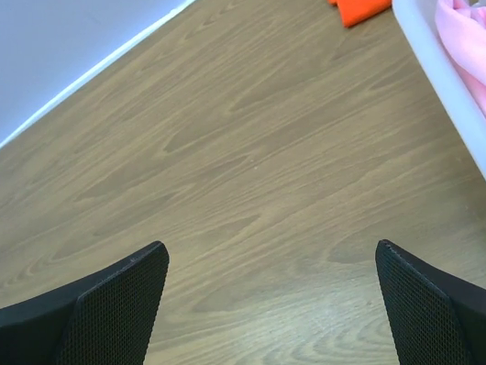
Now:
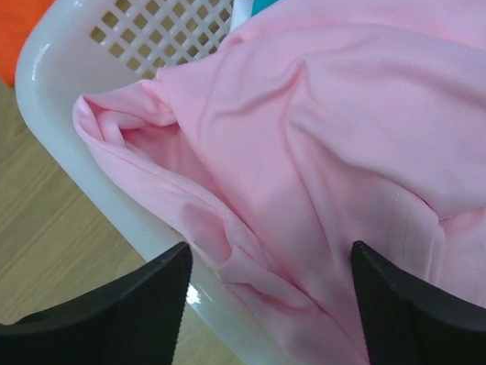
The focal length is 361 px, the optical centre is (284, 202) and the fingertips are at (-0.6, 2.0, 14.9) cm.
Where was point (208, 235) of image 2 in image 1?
out of view
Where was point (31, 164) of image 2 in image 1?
[331, 83]
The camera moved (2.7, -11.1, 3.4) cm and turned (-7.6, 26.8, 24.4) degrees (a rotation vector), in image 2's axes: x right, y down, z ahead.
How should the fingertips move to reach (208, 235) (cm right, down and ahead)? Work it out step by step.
Match in image 1: out of view, so can't triangulate
Estimated depth: about 15.4 cm
Right of the camera = (x - centre x) * depth / focal length = (208 - 284) * 15.4 / 361 = -3.2 cm
Down from the camera = (y - centre y) * depth / focal length = (235 - 202) * 15.4 / 361 = 1.4 cm
From the fingertips = (right, down, depth) - fingertips = (-3.2, 1.4, 15.4) - (-0.6, 2.0, 14.9) = (-2.6, -0.6, 0.5) cm
Is that point where the fingertips would close? maybe
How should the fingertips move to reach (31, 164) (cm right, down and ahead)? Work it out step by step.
Match in image 1: (331, 83)
Lens distortion: small
With the camera's turn undone = (331, 83) rotated by (7.6, -26.8, -24.4) degrees = (84, 43)
Shift in y = 43 - 164 = -121 px
Pixels from centre = 43 - 202 = -159 px
Depth = (focal length * move down - pixels from centre * move ahead) / shift = (361 * (-11.1) - (-159) * 3.4) / (-121) = (-4007.1 - (-540.6)) / (-121) = -3466.5 / (-121) = 28.6 cm
Right of the camera: about -20.3 cm
Down from the camera: about -3.1 cm
From the fingertips = (right, down, depth) - fingertips = (-20.3, -3.1, 28.6) - (-0.6, 2.0, 14.9) = (-19.7, -5.1, 13.7) cm
Is that point where the fingertips would close? no
